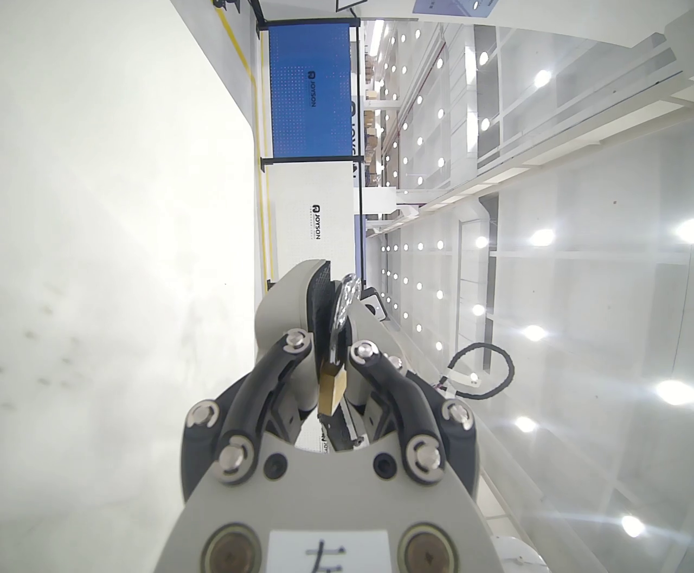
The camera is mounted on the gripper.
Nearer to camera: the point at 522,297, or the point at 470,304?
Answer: the point at 522,297
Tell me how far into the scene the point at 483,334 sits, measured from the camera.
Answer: 29 ft
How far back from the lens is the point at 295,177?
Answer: 10 ft
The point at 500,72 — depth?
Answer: 23 ft
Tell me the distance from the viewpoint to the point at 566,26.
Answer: 8 ft
